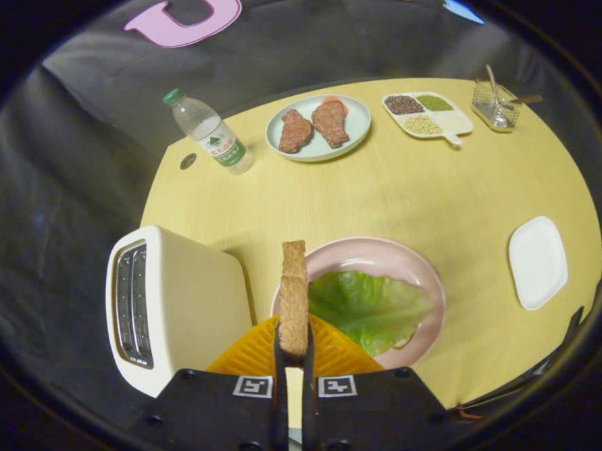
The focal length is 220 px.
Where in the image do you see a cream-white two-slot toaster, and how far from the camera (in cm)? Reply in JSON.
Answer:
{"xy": [178, 303], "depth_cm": 16.7}

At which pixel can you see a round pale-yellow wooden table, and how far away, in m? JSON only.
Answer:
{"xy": [374, 188], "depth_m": 0.325}

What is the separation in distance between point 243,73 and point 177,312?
679 millimetres

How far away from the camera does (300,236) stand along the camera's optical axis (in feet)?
1.075

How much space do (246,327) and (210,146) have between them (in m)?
0.333

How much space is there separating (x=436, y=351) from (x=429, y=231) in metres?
0.188

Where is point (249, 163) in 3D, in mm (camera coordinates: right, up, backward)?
(-101, 142, -415)

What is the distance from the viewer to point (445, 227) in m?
0.265

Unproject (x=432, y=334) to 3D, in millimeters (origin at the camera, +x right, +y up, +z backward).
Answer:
(152, -142, -191)

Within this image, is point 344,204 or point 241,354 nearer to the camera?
point 241,354

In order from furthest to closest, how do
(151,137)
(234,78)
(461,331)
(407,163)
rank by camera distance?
1. (151,137)
2. (234,78)
3. (407,163)
4. (461,331)

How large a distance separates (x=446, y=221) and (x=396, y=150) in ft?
0.541

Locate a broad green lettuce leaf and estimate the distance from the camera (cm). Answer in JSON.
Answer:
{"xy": [367, 306], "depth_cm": 22.5}

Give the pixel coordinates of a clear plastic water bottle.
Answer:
(208,134)

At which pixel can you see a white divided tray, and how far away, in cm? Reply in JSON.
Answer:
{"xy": [455, 122], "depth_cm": 31.2}

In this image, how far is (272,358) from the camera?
0.084 meters

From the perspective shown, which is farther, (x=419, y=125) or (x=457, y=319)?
(x=419, y=125)

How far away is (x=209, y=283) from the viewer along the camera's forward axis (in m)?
0.225

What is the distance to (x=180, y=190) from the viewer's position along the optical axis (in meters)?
0.480

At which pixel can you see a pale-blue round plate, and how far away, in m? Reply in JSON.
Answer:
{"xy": [357, 124], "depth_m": 0.378}

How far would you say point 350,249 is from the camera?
0.271 m

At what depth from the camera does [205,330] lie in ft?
0.611

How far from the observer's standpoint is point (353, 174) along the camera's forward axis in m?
0.347
